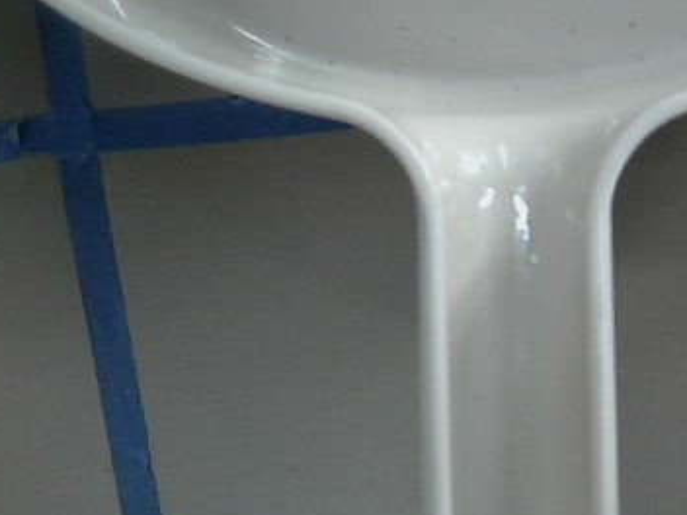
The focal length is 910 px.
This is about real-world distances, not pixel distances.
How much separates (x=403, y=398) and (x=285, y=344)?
3.2 centimetres

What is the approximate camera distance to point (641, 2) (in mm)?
187

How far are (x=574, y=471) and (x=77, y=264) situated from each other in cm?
14.3

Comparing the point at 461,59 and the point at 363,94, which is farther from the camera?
the point at 461,59

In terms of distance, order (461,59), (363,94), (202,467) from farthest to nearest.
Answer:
(202,467) > (461,59) > (363,94)

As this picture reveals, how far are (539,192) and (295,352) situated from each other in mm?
102

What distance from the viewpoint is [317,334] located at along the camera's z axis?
22.7cm

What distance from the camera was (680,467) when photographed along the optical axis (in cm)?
22.0

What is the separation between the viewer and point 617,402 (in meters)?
0.220

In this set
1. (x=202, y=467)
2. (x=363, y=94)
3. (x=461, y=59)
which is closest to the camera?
(x=363, y=94)

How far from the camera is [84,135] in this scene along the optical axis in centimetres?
22.7

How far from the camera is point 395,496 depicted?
23.0 cm

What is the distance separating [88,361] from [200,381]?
28 mm

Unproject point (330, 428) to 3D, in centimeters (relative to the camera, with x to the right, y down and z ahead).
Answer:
(-0.3, 4.3, 23.0)

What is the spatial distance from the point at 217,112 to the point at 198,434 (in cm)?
8.0

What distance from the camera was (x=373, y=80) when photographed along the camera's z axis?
0.586 feet

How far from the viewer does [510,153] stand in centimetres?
14.4

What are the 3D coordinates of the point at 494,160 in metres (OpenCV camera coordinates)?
(0.024, -0.015, 0.144)

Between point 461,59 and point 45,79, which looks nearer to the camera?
point 461,59

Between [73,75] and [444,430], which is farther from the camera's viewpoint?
[73,75]

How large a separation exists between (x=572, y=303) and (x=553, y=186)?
19 millimetres

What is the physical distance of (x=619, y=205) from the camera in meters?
0.214

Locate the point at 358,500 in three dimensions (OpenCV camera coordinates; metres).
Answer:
(0.004, 0.063, 0.232)
